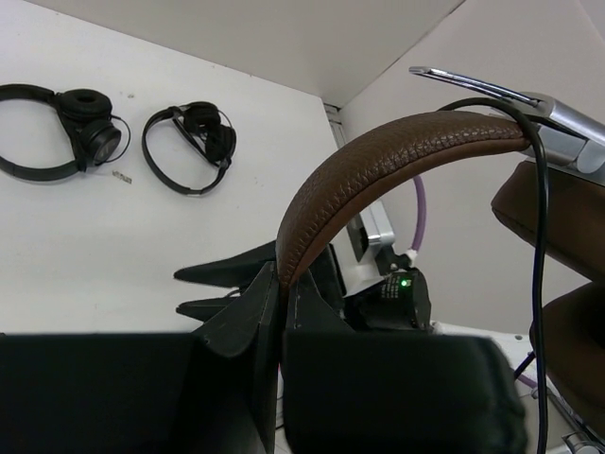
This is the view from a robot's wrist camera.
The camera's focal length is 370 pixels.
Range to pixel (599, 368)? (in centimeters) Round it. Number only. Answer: 14
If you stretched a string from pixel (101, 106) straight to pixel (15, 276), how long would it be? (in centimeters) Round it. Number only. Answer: 26
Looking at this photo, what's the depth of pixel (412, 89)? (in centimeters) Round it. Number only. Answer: 92
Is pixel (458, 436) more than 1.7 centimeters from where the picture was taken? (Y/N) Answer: Y
